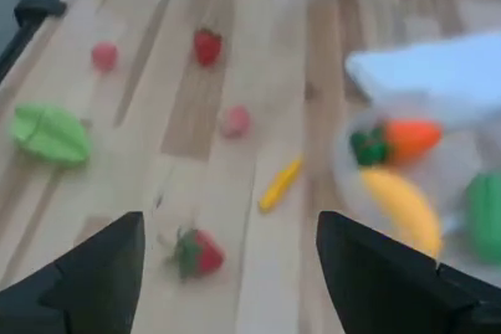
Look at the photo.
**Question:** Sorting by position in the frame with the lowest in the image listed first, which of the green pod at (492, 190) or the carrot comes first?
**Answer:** The green pod.

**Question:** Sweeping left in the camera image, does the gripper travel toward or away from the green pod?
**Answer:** Away from.

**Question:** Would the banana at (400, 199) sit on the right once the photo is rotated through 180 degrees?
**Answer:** No.

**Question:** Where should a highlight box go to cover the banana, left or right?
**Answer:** Right.

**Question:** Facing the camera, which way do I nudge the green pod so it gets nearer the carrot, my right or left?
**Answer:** Right.

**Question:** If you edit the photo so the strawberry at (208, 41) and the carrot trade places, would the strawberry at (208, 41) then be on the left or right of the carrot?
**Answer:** Right.

